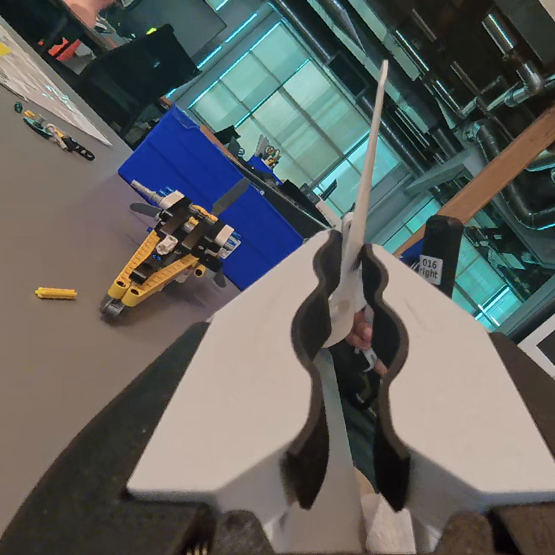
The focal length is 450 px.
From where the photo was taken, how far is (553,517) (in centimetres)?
5.4

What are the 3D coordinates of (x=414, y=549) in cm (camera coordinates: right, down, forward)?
(8.6, 16.6, 25.9)

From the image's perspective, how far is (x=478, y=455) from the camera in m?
0.064

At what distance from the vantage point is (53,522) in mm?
67

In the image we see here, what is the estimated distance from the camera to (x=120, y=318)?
0.915 ft

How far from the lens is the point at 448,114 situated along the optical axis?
4641 millimetres

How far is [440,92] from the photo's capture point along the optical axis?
4.383 metres

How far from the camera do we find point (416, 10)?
4229 mm

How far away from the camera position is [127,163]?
548 millimetres

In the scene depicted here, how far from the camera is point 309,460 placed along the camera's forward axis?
0.226 ft

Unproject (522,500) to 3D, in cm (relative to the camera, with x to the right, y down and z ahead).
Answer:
(3.5, 3.2, 5.7)
